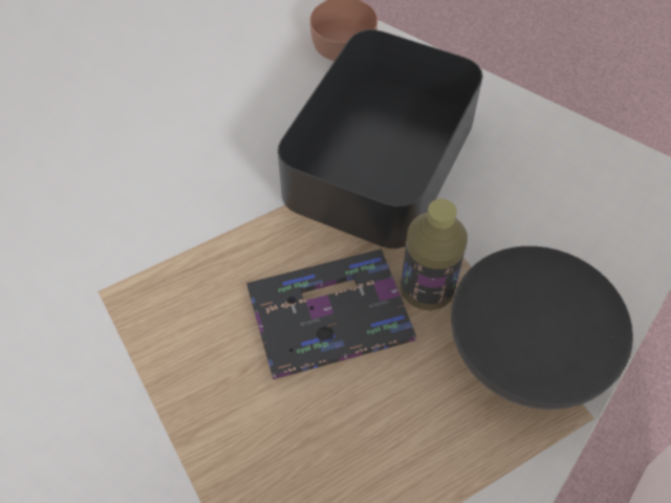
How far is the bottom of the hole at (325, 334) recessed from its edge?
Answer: 10 mm
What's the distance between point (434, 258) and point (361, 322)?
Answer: 128 mm
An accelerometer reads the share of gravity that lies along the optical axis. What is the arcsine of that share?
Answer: 57 deg
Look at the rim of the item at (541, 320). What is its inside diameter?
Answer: 196 mm
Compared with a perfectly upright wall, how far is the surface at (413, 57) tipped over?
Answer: 0 deg
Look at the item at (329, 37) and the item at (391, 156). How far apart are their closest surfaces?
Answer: 34 mm
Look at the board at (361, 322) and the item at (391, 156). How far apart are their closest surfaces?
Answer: 10 mm
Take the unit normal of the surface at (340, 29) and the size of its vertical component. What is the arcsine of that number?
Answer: 90 deg
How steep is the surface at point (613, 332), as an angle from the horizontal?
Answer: 51 deg
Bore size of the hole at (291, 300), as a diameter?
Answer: 11 mm
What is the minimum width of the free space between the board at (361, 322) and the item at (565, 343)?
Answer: 44 mm
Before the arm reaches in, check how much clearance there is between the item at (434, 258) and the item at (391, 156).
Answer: 30 mm
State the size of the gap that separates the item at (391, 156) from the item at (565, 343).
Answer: 93 mm
